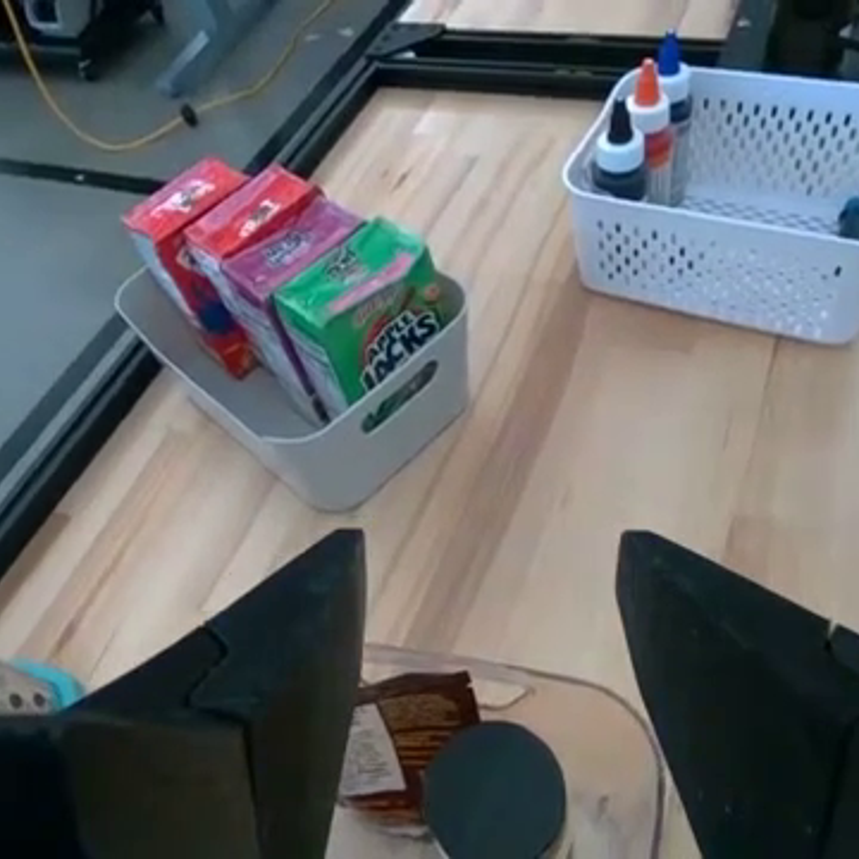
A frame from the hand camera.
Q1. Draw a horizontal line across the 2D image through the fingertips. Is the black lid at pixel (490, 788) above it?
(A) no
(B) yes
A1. (A)

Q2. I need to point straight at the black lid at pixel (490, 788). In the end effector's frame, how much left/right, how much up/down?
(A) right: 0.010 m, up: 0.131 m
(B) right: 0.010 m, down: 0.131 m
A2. (B)

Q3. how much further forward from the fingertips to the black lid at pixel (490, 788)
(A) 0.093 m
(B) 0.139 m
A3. (A)

